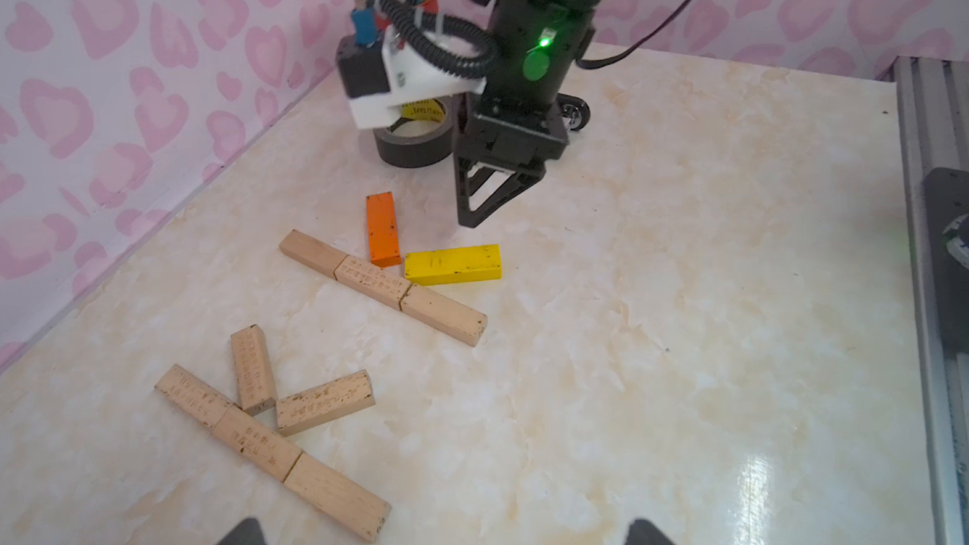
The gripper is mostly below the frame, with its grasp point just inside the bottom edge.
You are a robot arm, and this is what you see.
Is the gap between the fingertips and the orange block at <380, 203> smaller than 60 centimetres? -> Yep
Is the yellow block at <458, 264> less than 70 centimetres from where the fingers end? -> Yep
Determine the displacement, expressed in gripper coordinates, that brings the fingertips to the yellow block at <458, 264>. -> Right 1.3 centimetres; down 5.5 centimetres; forward 29.5 centimetres
